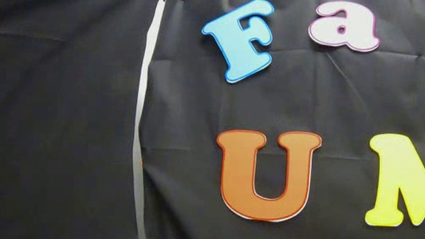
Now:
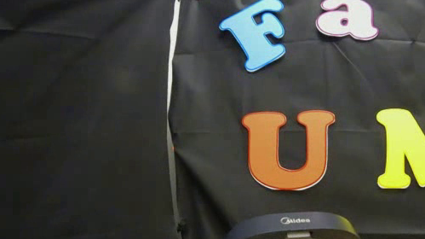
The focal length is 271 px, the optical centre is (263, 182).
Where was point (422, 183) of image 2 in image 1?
[416, 221]
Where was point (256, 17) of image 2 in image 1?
[243, 21]
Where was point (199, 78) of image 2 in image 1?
[175, 87]
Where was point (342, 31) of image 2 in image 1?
[338, 40]
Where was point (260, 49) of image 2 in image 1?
[243, 57]
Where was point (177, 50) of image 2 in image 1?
[155, 56]
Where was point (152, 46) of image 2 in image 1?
[126, 50]
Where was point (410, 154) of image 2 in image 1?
[406, 187]
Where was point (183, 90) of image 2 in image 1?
[157, 100]
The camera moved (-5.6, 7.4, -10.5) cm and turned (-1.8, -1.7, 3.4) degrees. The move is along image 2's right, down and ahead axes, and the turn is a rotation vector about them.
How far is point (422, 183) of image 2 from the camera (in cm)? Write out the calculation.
In image 1: (416, 221)
Lens distortion: too large to triangulate
Estimated depth ≈ 81.9 cm
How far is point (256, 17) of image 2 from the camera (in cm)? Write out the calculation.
In image 1: (243, 21)
Lens distortion: too large to triangulate
Estimated depth ≈ 92.6 cm
